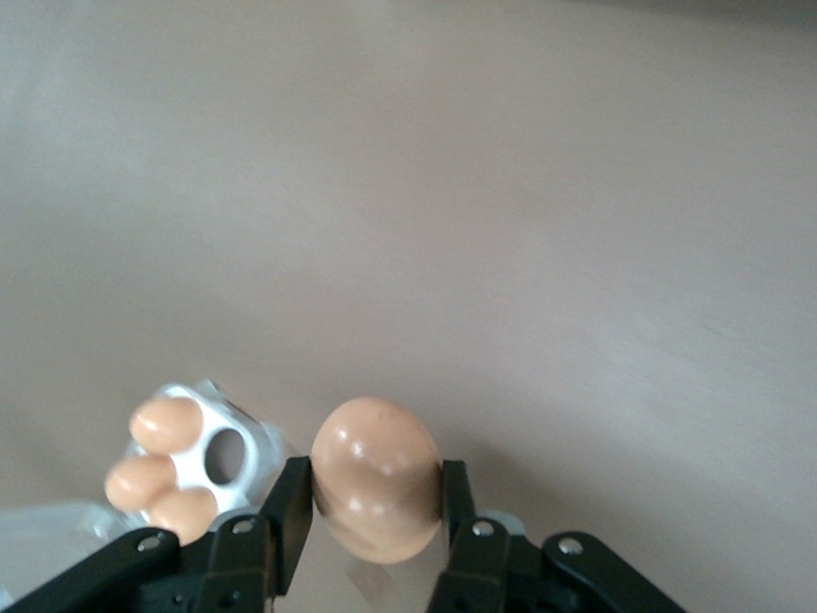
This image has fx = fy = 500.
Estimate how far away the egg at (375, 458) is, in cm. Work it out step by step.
Physical size ~ 5.0 cm
Endpoints: (375, 399), (375, 562)
Apparent size = 562 - 399 = 163 px
Depth = focal length * physical size / apparent size = 500 * 5.0 / 163 = 15.3 cm
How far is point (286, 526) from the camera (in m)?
0.13
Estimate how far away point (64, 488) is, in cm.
42.3
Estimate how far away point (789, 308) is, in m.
0.27
